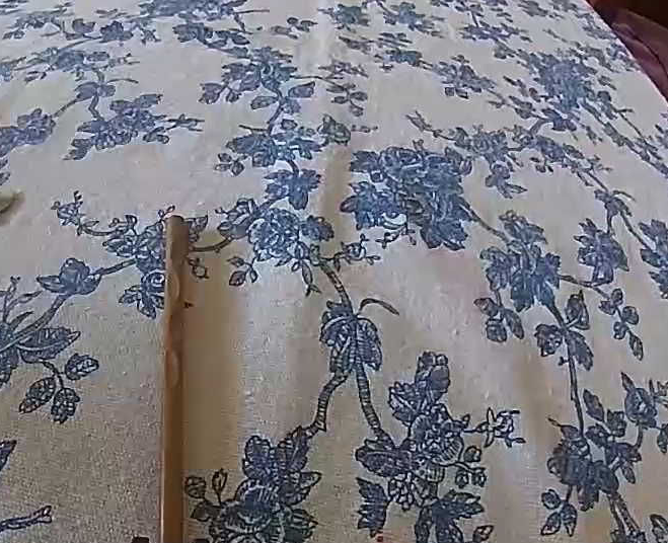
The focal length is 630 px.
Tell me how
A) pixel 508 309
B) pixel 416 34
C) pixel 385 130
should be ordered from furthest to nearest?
1. pixel 416 34
2. pixel 385 130
3. pixel 508 309

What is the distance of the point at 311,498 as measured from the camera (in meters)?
0.13

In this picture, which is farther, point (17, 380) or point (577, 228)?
point (577, 228)

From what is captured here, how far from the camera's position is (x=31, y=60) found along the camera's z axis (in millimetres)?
267

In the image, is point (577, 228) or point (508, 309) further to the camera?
point (577, 228)

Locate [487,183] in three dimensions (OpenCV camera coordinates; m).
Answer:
(0.062, -0.036, 0.243)

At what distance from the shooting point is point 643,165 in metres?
0.30

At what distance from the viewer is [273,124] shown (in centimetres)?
24.6

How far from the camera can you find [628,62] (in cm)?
43.5

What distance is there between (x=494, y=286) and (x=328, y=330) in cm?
6.3

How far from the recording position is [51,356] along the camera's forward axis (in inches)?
5.80

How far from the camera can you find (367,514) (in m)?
0.13

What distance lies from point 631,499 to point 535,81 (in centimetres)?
25.5

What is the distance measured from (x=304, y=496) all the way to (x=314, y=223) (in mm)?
94

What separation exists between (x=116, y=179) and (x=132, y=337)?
0.235 ft

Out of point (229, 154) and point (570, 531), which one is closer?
point (570, 531)

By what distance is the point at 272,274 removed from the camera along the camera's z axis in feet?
0.60

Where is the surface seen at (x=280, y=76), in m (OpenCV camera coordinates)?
(-0.020, -0.090, 0.278)

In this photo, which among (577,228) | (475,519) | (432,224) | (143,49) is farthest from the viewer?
(143,49)

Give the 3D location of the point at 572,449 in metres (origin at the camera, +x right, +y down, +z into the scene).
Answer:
(0.068, 0.044, 0.159)

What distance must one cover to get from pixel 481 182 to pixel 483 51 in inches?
6.12

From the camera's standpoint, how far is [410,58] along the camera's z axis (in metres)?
0.32
